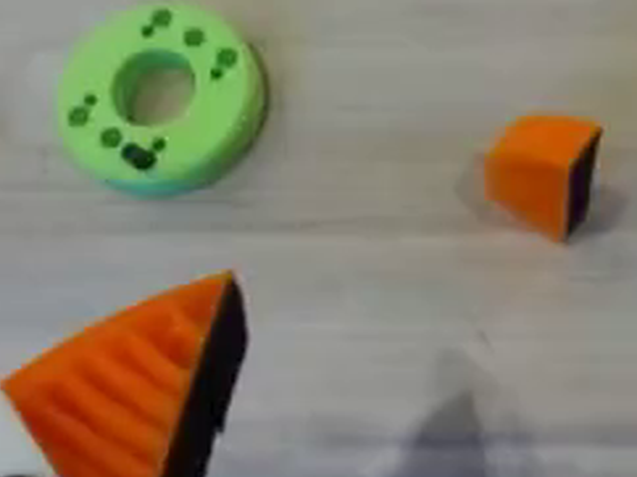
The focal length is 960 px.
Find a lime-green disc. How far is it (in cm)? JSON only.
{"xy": [164, 156], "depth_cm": 41.0}
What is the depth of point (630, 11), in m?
0.44
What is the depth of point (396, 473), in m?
0.38
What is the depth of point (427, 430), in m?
0.39
